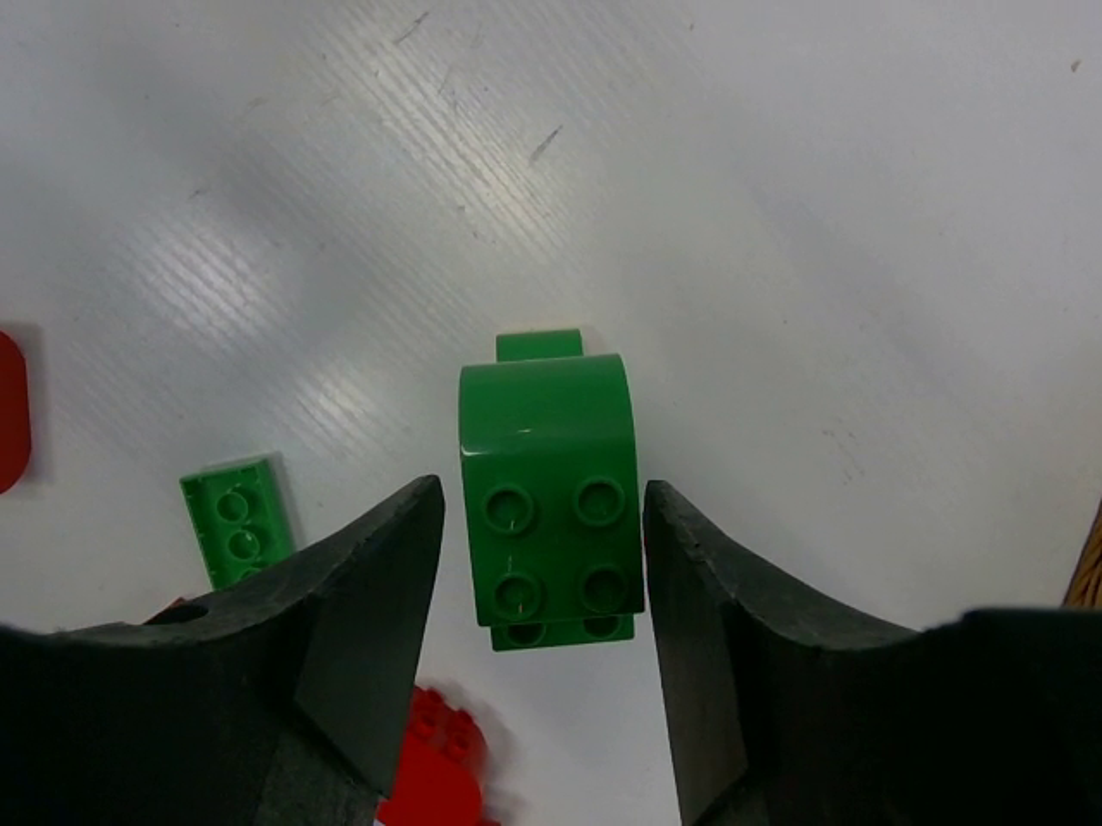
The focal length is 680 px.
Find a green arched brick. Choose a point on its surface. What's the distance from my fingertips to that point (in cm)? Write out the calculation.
Where the fingertips would meet: at (540, 493), depth ~ 14.9 cm
Green arched brick: at (548, 491), depth ~ 13.9 cm
Forward = object depth - fingertip depth = 13.9 - 14.9 = -1.0 cm
Right of the fingertips ~ 0.2 cm
Down from the fingertips ~ -0.2 cm
Straight-line distance = sqrt(forward**2 + right**2 + down**2) = sqrt((-1.0)**2 + 0.2**2 + (-0.2)**2) = 1.0 cm
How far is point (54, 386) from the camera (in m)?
0.262
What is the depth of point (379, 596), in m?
0.103
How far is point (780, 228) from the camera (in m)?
0.265
